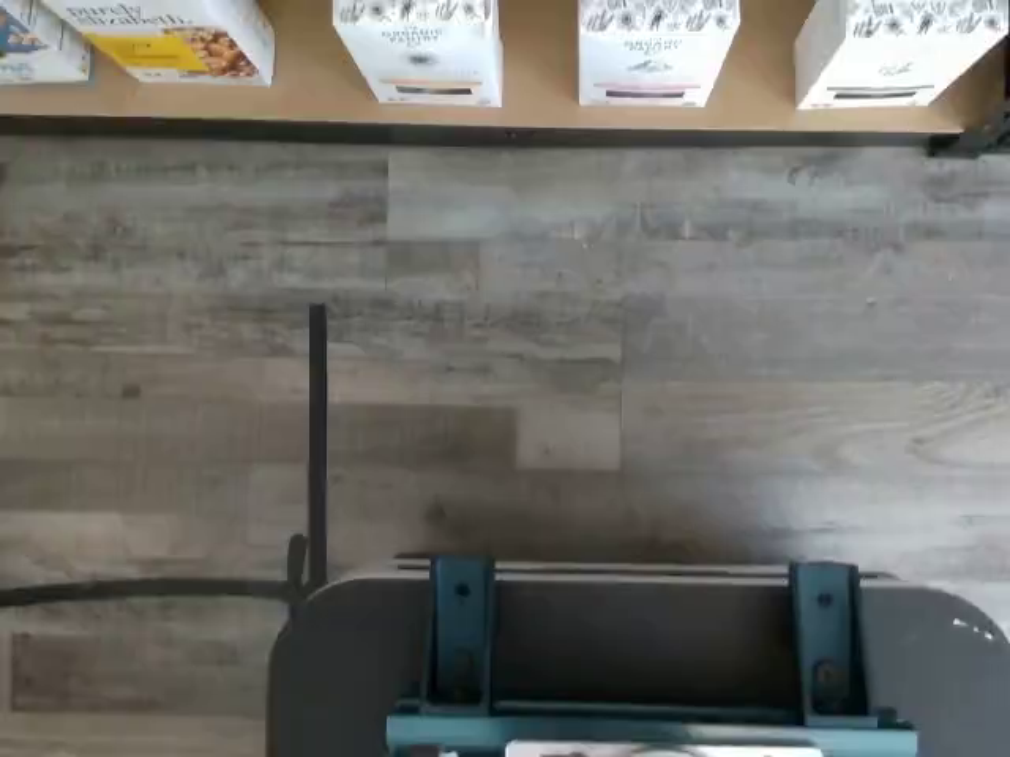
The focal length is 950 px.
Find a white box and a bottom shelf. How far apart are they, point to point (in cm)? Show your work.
White box: pixel (420, 43), depth ≈ 77.5 cm
Bottom shelf: pixel (537, 98), depth ≈ 91.4 cm
Offset in the image plane ≈ 9.7 cm
Depth offset = 91.4 - 77.5 = 13.9 cm
Total distance = √(offset in the image plane² + depth offset²) = √(9.7² + 13.9²) = 16.9 cm
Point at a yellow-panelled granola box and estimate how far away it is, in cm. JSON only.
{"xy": [166, 35], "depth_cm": 81.2}
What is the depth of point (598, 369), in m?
0.970
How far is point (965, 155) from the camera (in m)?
0.947
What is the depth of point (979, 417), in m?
0.945
